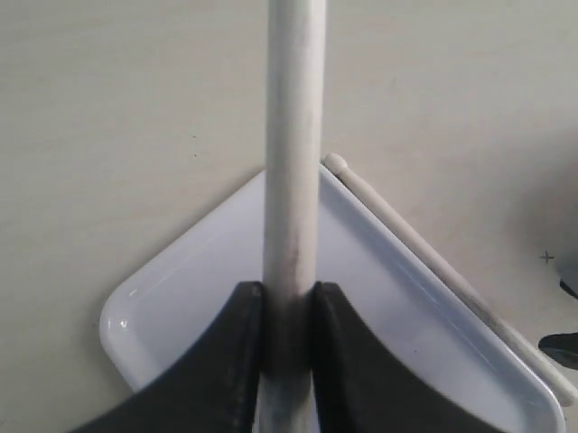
Estimate how far from the lens the white tray at (208, 271) is. (in cm) Tell me briefly.
31.5 cm from the camera.
the camera and pixel (150, 49) less than 20 cm apart?
No
